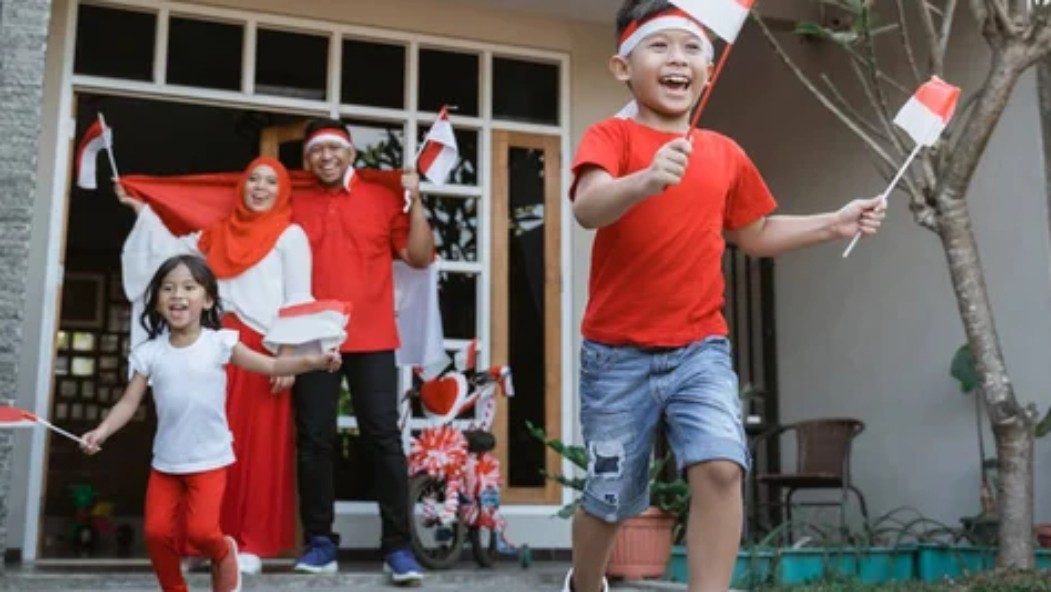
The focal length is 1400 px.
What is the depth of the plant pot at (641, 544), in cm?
562.5
